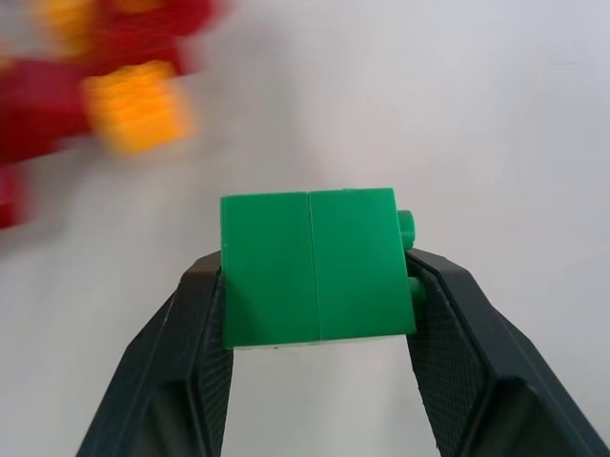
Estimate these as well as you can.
- distance camera to the green block at [315, 267]: 0.080 m.
- camera range to the spot at [323, 248]: 0.082 m.
- camera-to-spot at [344, 276] distance: 0.080 m.
